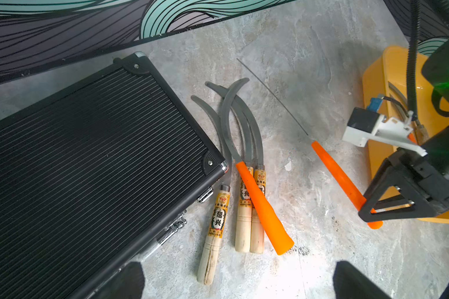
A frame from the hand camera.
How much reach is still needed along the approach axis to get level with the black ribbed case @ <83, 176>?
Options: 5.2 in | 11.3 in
5.2 in
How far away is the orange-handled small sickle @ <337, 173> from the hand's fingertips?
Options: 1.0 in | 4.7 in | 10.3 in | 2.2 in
10.3 in
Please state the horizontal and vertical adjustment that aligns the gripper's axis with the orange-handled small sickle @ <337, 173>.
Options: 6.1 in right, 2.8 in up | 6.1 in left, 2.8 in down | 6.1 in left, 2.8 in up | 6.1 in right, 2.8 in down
6.1 in right, 2.8 in down
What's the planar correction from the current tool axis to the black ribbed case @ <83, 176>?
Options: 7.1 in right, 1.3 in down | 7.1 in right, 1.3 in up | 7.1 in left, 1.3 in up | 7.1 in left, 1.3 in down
7.1 in left, 1.3 in down
